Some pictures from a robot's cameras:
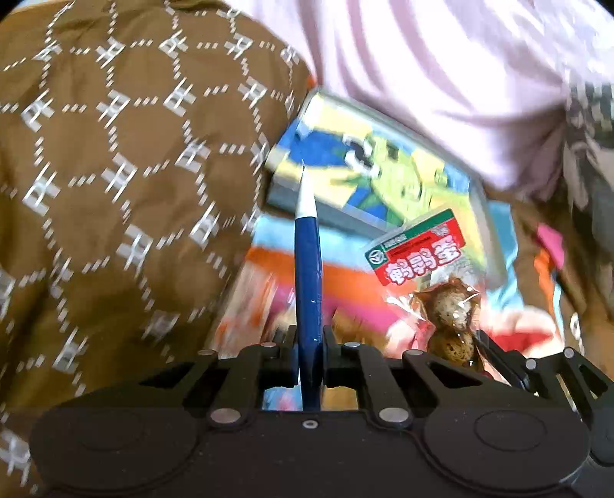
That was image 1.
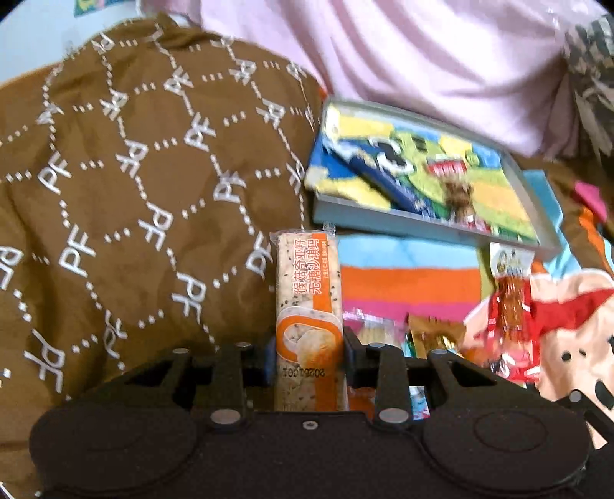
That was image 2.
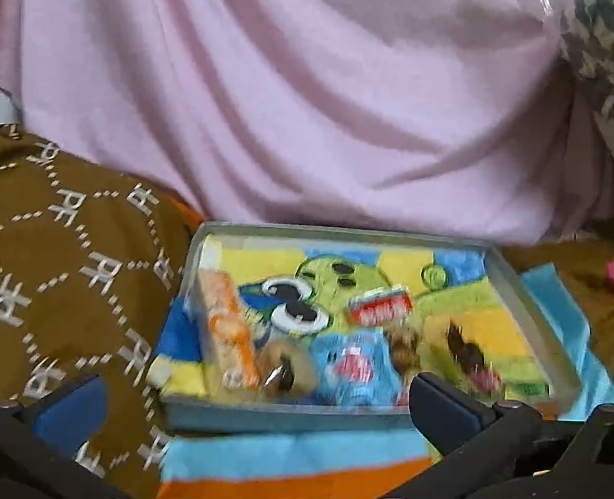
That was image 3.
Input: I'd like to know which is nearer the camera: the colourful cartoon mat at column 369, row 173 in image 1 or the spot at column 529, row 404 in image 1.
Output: The spot at column 529, row 404 in image 1.
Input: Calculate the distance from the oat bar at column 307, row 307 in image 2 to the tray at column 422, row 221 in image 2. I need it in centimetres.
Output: Approximately 18.4 centimetres.
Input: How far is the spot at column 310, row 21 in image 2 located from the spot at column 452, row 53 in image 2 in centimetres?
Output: Approximately 25.1 centimetres.
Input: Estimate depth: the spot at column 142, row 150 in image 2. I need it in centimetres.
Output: Approximately 21.1 centimetres.
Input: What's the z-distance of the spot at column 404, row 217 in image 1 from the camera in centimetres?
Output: Approximately 36.0 centimetres.
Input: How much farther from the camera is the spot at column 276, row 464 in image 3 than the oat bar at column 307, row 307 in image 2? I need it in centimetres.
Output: 16.9 centimetres.
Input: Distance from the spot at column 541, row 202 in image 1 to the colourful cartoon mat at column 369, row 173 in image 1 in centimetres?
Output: Approximately 48.0 centimetres.
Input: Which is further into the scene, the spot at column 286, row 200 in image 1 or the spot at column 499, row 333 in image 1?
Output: The spot at column 499, row 333 in image 1.
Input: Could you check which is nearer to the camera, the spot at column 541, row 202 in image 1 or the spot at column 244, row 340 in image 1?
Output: The spot at column 244, row 340 in image 1.
